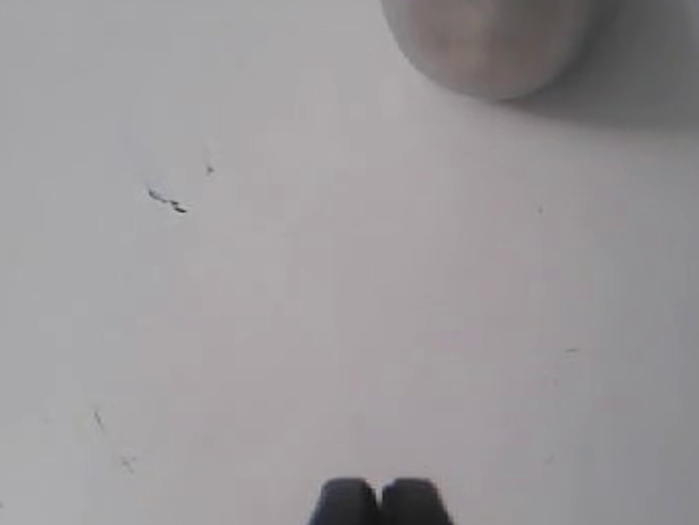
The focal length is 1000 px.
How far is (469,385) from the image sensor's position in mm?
293

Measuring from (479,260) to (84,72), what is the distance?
0.144 metres

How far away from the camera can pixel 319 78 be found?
336mm

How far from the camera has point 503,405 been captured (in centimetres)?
29.0

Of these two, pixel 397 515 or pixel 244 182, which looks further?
pixel 244 182

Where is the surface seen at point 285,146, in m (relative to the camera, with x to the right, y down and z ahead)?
(-0.021, -0.038, 0.325)

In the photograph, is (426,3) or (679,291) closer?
(426,3)

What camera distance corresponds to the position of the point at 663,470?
0.927ft

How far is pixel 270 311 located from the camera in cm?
30.1

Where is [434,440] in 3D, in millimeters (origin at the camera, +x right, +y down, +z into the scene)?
(24, 51, 286)

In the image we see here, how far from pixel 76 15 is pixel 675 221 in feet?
0.686

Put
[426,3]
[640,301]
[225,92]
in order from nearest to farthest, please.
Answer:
[426,3] → [640,301] → [225,92]

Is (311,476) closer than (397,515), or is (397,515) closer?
(397,515)

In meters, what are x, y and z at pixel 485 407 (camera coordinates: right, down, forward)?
(0.039, 0.042, 0.290)

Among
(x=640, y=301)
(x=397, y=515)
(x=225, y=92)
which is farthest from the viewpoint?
(x=225, y=92)

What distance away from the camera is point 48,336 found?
298mm

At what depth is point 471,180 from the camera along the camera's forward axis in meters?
0.320

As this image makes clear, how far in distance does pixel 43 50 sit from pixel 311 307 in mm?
129

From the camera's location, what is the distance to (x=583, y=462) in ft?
0.929

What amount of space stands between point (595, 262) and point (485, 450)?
0.070m

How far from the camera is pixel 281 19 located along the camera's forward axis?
345 millimetres

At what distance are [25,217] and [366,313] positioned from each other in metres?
0.110

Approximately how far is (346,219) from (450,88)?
0.172 ft
